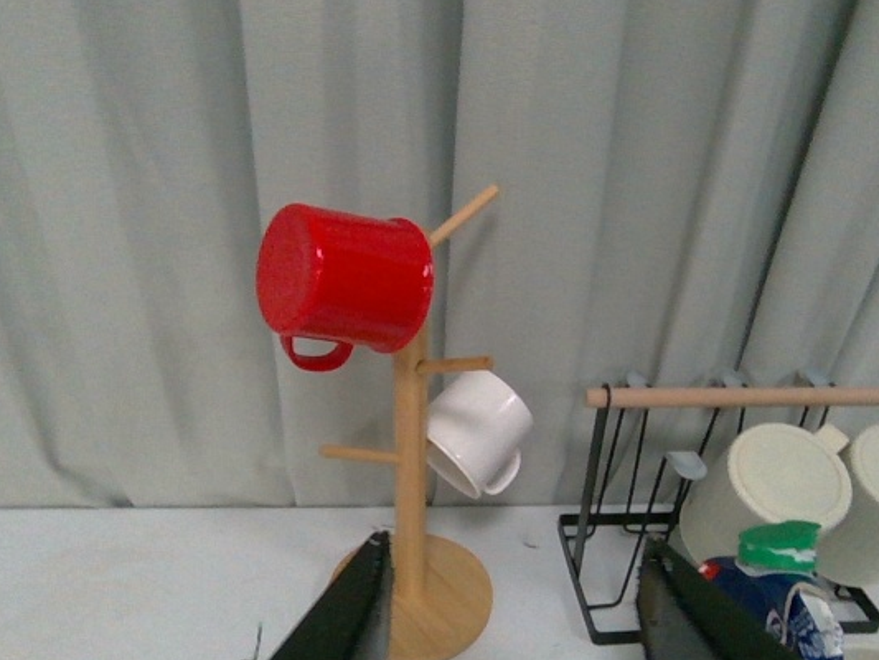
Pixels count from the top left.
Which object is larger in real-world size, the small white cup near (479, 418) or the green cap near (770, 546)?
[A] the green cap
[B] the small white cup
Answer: [B]
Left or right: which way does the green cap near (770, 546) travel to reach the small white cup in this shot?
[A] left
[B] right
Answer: [A]
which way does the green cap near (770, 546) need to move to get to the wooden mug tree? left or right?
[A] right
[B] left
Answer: [B]
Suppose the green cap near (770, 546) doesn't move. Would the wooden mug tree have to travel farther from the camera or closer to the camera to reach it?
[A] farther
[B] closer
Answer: [B]
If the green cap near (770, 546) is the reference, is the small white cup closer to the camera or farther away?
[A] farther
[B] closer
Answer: [A]
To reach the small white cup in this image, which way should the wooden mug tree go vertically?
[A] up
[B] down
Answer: [A]
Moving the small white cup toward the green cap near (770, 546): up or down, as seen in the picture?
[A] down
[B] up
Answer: [A]
